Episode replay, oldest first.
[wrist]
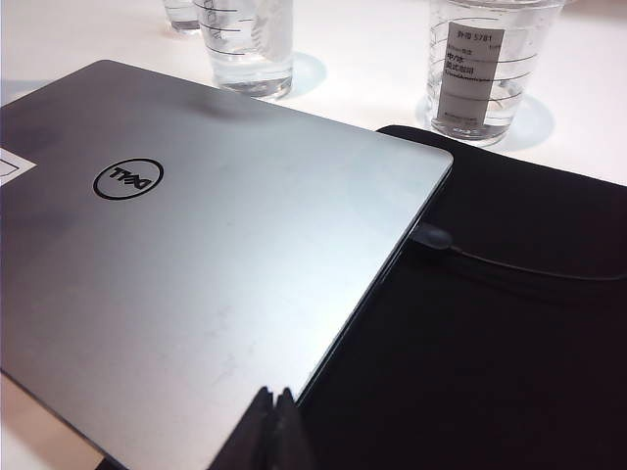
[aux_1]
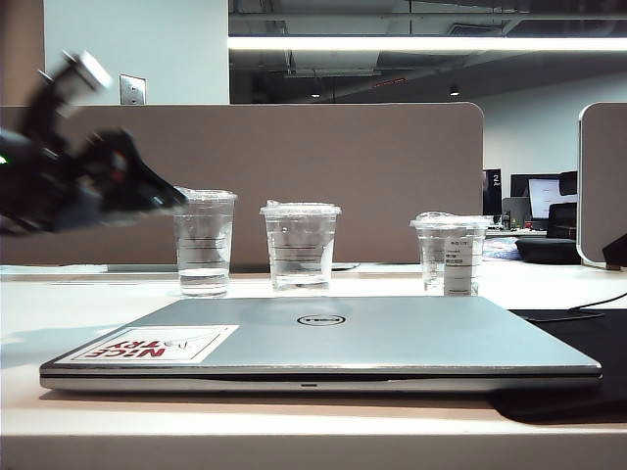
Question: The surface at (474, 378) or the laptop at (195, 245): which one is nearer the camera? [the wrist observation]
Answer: The surface at (474, 378).

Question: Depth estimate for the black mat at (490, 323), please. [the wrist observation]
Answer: 202 mm.

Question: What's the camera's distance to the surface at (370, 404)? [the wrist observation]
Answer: 177 mm.

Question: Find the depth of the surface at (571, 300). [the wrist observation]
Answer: 209 mm.

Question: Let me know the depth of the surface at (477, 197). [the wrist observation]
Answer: 264 mm.

